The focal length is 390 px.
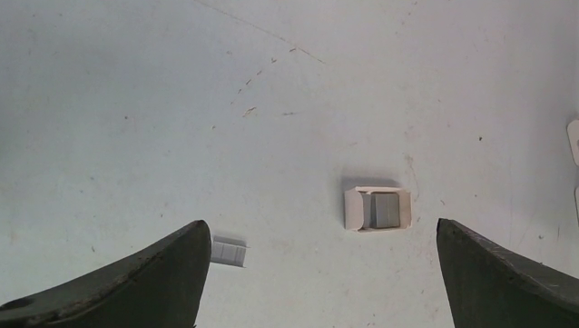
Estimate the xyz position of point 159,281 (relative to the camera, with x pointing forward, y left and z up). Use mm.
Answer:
(107, 35, -32)

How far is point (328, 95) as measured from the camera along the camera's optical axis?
299 millimetres

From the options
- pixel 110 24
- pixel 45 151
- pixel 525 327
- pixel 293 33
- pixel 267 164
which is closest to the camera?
pixel 525 327

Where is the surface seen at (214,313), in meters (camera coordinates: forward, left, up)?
(0.233, 0.044, -0.089)

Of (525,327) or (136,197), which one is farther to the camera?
(136,197)

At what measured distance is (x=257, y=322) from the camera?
9.65 inches

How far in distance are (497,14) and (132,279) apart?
492 mm

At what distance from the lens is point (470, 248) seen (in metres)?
0.11

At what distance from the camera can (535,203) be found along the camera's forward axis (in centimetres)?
43.9

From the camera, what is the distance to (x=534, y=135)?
1.494 feet

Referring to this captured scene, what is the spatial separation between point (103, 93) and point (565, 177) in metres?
0.54

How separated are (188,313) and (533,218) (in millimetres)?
443

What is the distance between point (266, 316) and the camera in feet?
0.82

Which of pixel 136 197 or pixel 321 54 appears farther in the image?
pixel 321 54

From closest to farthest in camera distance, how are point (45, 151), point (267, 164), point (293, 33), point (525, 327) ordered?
point (525, 327) < point (45, 151) < point (267, 164) < point (293, 33)

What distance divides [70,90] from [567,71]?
60.6 cm

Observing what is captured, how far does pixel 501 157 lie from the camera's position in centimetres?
41.0

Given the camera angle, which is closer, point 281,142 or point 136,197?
point 136,197

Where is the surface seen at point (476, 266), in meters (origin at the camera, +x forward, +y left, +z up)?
(0.105, -0.053, -0.029)

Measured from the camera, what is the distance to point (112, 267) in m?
0.10

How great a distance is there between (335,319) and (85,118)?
0.666ft

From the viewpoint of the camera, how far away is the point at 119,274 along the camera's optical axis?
3.79 inches

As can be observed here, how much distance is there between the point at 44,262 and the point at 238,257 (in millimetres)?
100
